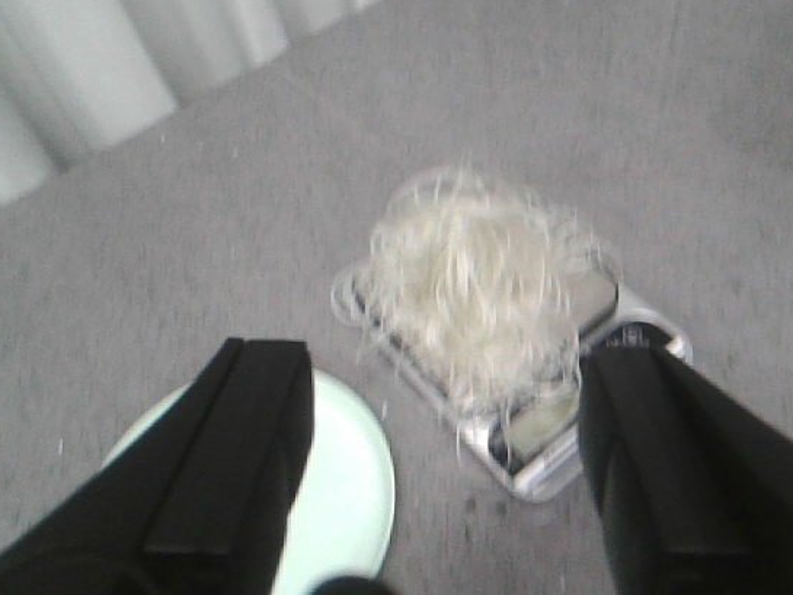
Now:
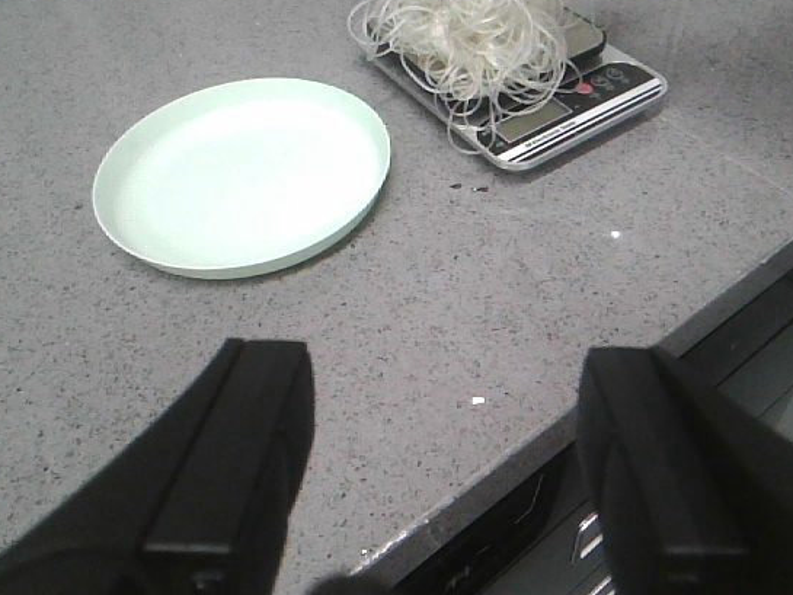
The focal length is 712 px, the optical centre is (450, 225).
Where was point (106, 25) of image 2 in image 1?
[66, 269]
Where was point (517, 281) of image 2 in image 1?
out of view
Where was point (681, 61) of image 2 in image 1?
[697, 286]
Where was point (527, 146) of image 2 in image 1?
[545, 461]
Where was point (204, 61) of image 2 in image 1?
[178, 321]
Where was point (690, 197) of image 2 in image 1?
hidden
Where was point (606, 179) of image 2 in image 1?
hidden
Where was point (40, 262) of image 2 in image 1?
out of view
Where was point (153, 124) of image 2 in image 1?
hidden
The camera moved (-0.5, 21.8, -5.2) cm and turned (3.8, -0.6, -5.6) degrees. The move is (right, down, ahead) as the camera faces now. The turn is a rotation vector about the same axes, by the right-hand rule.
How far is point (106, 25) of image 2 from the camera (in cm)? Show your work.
Match in image 1: (66, 269)
Lens distortion: small
With the camera's turn undone = (66, 269) rotated by (-3.8, 0.6, 5.6) degrees = (69, 279)
Parallax in y = 279 - 25 = 254 px
Pixels from centre = 279 - 225 = 54 px
Depth = (focal length * move down - pixels from centre * move ahead) / parallax = (712 * 21.8 - 54 * (-5.2)) / 254 = (15521.6 - (-280.8)) / 254 = 15802.4 / 254 = 62.2 cm
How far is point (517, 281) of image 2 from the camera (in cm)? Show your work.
Match in image 1: out of view, so can't triangulate
Depth: about 39.9 cm
